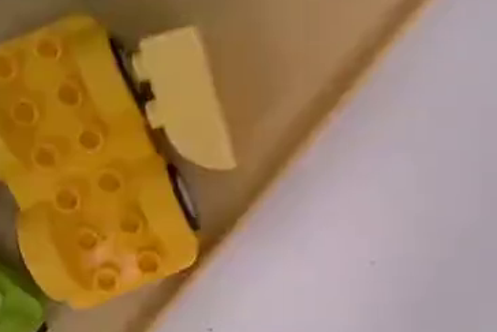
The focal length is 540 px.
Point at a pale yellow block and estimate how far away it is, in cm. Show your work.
Pixel: (185, 99)
Edges: (161, 32), (201, 167)
Size in the image = √((201 - 161)² + (167 - 32)²) = 141 px
Physical size ≈ 4.6 cm
Distance = focal length × physical size / size in the image = 540 × 4.6 / 141 = 17.6 cm
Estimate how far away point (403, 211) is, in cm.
22.7
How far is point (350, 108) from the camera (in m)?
0.217
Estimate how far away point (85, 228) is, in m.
0.188
